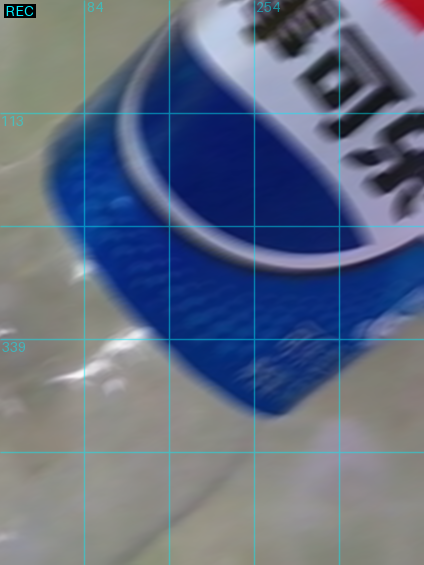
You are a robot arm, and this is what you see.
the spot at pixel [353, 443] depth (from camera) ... 17.6 centimeters
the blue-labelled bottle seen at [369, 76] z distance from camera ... 8.6 centimeters
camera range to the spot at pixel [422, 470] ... 17.7 centimeters
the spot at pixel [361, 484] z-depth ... 18.0 centimeters
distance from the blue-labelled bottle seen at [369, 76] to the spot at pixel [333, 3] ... 0.9 centimeters
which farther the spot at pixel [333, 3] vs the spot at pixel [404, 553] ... the spot at pixel [404, 553]
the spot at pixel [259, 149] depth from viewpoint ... 9.0 centimeters
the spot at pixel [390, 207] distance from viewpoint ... 9.0 centimeters
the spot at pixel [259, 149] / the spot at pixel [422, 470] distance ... 11.2 centimeters
